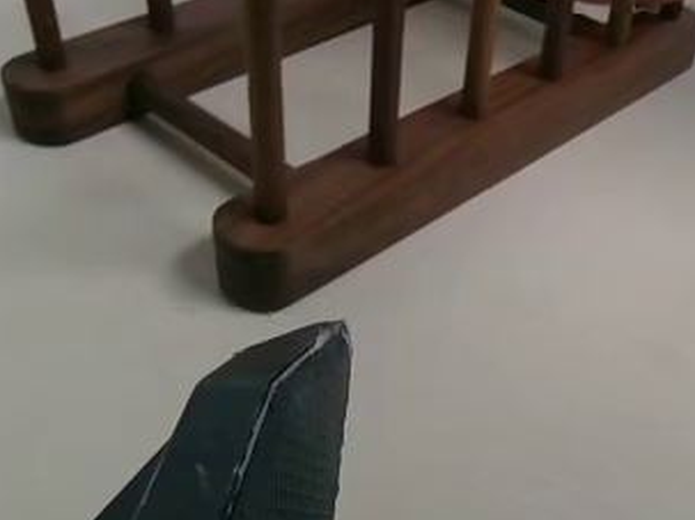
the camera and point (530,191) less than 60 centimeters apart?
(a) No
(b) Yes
(b)

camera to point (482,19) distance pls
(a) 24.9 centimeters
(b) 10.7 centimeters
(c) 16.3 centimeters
(a)

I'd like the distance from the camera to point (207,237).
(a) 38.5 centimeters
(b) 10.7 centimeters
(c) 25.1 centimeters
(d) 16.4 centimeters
(c)

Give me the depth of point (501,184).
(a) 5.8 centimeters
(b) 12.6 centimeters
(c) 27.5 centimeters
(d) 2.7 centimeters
(c)

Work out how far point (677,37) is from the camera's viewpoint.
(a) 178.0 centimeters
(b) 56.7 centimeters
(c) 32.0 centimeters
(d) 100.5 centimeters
(c)

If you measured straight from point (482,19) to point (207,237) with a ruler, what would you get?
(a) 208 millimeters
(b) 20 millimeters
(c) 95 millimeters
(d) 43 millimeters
(c)

